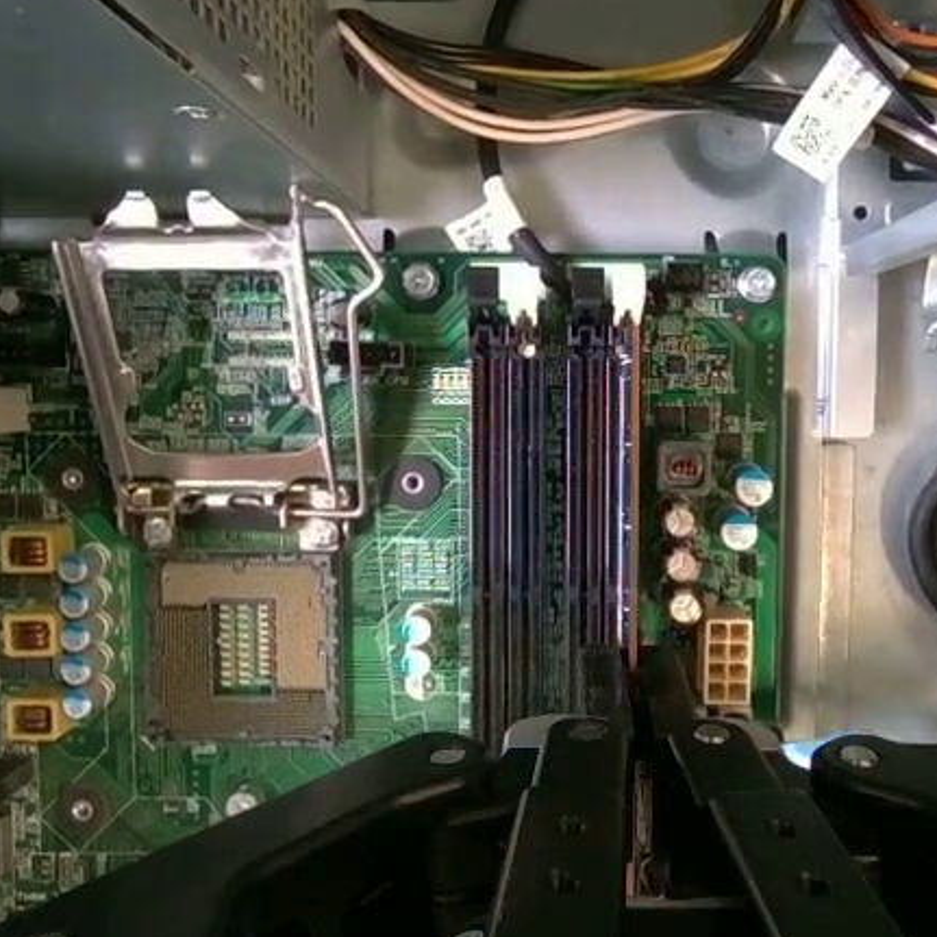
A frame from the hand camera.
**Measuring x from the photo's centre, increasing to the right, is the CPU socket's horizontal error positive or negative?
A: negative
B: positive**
A

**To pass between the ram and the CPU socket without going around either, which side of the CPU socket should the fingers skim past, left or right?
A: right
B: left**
A

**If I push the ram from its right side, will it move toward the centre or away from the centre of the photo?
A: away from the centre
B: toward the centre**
B

